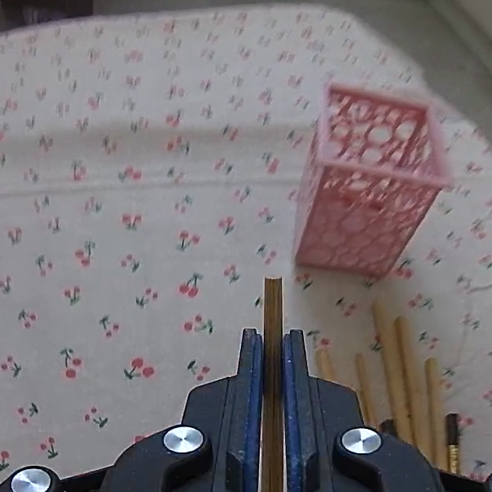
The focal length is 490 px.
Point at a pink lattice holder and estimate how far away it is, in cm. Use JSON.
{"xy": [374, 176], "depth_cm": 25.9}
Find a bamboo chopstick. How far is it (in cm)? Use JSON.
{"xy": [396, 389], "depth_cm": 27.9}
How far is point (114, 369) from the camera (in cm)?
26.4
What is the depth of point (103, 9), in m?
0.992
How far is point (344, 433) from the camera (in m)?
0.076
